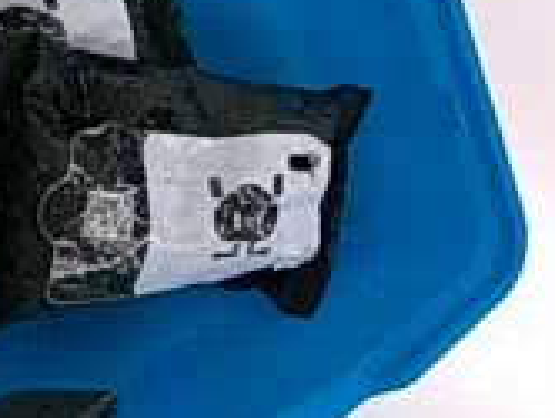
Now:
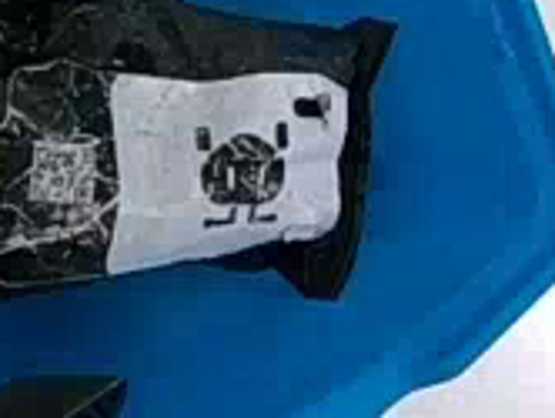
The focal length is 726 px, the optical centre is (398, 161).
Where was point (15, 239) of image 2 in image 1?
[67, 267]
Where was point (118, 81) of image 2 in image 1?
[150, 139]
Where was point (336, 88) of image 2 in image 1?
[322, 146]
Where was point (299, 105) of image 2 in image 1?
[293, 160]
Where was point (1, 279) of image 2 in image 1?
[54, 299]
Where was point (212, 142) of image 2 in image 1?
[223, 190]
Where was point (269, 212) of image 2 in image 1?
[263, 247]
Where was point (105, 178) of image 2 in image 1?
[140, 220]
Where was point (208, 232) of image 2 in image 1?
[216, 263]
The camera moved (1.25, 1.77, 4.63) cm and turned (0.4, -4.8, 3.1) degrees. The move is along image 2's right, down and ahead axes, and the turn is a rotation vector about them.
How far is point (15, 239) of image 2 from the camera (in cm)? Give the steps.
In image 1: (67, 267)
Lens distortion: small
With the camera's turn undone = (67, 267) rotated by (-0.4, 4.8, -3.1) degrees = (144, 284)
Parallax in x = 144 - 15 = 129 px
Pixels from centre = 144 - 398 = -254 px
Depth = (focal length * move right - pixels from centre * move ahead) / parallax = (726 * 1.25 - (-254) * 4.63) / 129 = (907.5 - (-1176.02)) / 129 = 2083.52 / 129 = 16.2 cm
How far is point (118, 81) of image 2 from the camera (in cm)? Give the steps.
In image 1: (150, 139)
Lens distortion: small
With the camera's turn undone = (150, 139) rotated by (-0.4, 4.8, -3.1) degrees = (216, 156)
Parallax in x = 216 - 118 = 98 px
Pixels from centre = 216 - 398 = -182 px
Depth = (focal length * move right - pixels from centre * move ahead) / parallax = (726 * 1.25 - (-182) * 4.63) / 98 = (907.5 - (-842.66)) / 98 = 1750.16 / 98 = 17.9 cm
